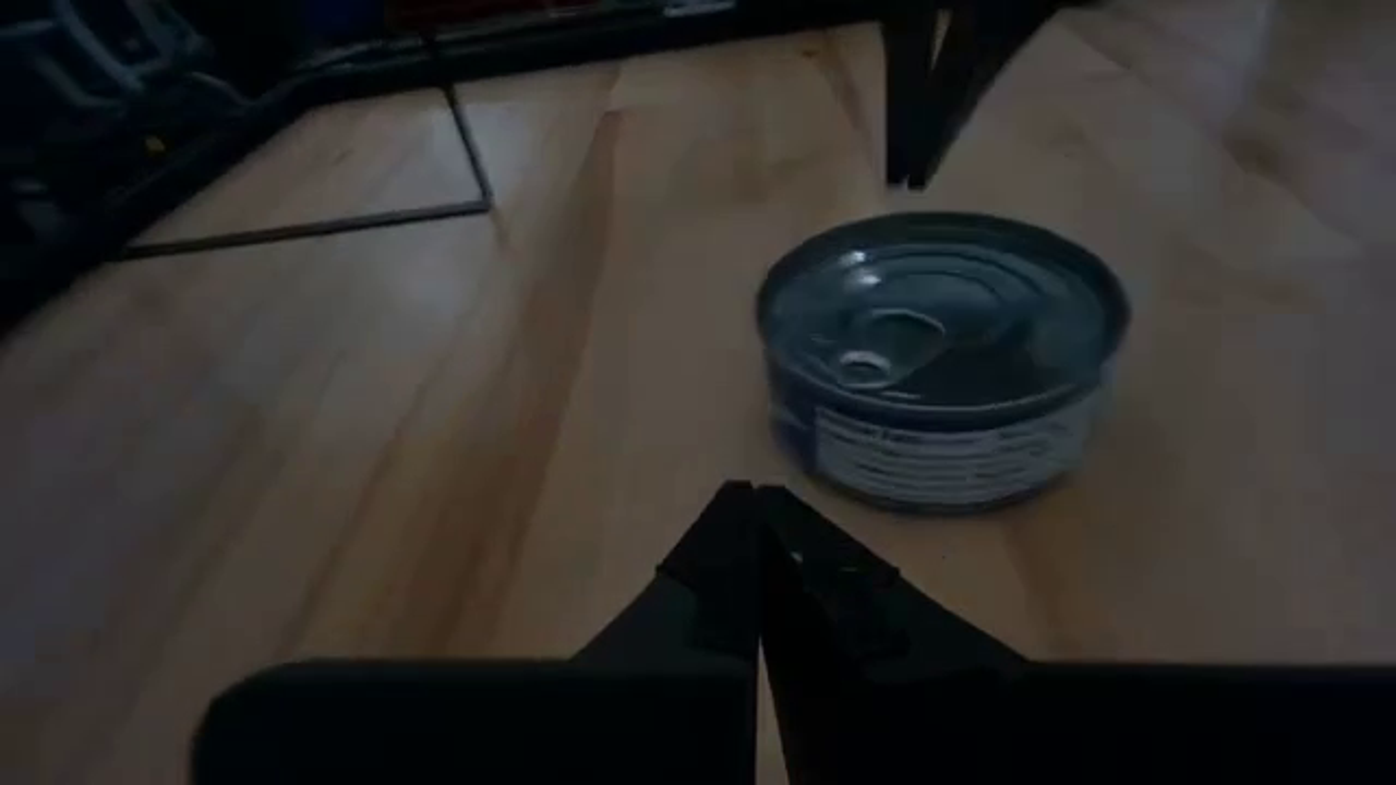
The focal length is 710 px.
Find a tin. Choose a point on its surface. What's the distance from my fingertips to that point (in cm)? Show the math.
Where the fingertips would meet: at (768, 522), depth ≈ 11.0 cm
Tin: at (943, 360), depth ≈ 15.4 cm
Forward = object depth - fingertip depth = 15.4 - 11.0 = 4.4 cm
Right of the fingertips ≈ 4.2 cm
Down from the fingertips ≈ -2.7 cm
Total distance = sqrt(forward^2 + right^2 + down^2) = sqrt(4.4^2 + 4.2^2 + (-2.7)^2) = 6.7 cm
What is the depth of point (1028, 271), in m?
0.17
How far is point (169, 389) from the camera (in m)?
0.25
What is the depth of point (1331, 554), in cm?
14.0
